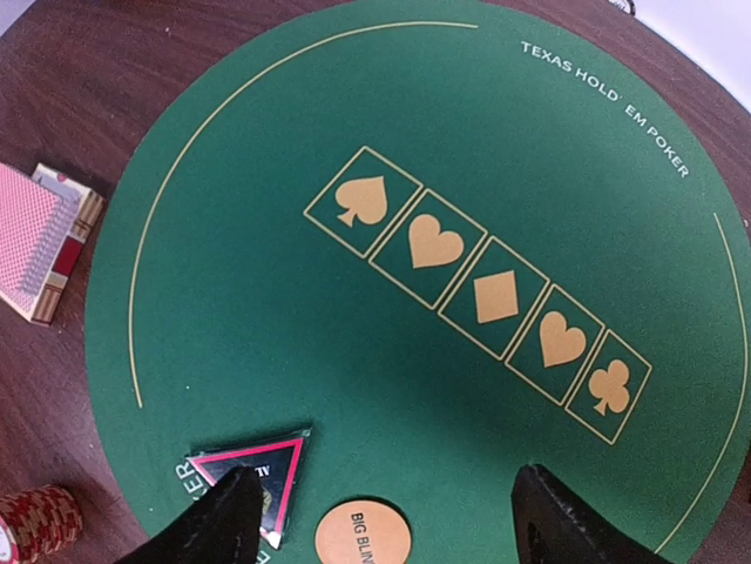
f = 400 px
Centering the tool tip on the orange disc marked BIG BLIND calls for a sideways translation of 1.2 cm left.
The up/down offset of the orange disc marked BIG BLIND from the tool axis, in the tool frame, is 10.1 cm down.
